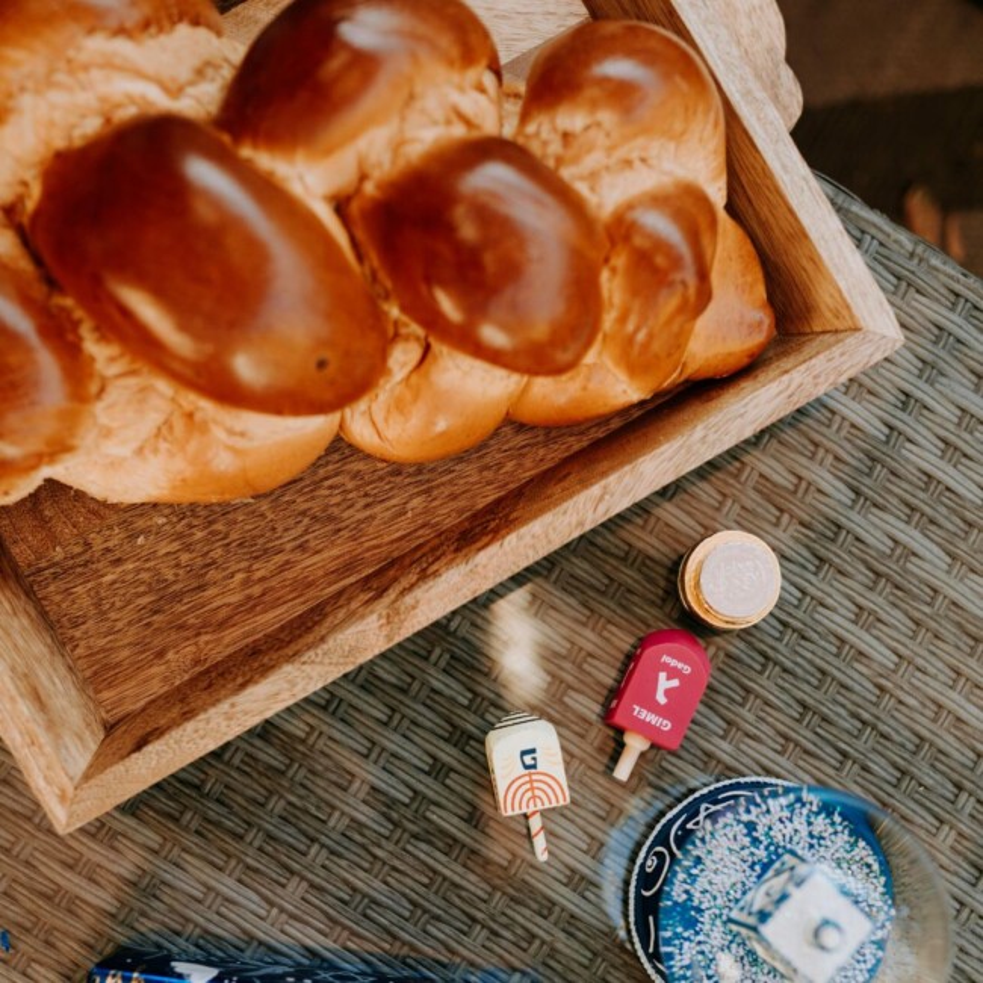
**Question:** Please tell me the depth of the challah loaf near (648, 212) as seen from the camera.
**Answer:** about 42.1 centimeters

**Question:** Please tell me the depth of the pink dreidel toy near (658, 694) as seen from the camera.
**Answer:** about 51.5 centimeters

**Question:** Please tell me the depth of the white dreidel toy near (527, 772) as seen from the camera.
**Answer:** about 51.4 centimeters

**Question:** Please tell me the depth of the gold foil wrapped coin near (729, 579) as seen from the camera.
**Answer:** about 51.5 centimeters

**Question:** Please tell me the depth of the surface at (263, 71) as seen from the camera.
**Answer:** about 39.5 centimeters

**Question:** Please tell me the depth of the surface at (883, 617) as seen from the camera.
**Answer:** about 53.6 centimeters

